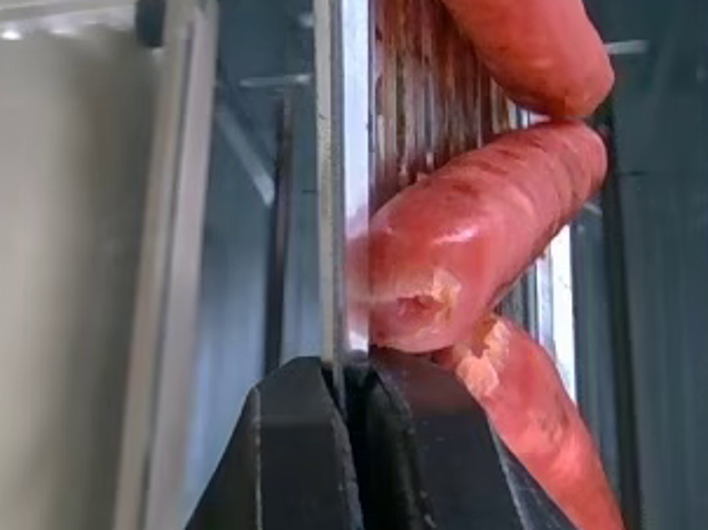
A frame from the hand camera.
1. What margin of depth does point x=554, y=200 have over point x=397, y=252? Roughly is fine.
Looks like 0.04 m.
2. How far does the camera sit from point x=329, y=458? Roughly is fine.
Somewhere near 0.07 m.
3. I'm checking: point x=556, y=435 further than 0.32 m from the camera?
no
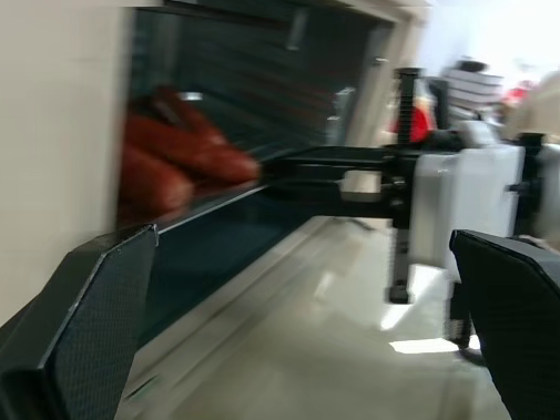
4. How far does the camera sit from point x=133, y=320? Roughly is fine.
Somewhere near 0.08 m.
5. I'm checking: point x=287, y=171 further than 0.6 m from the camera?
no
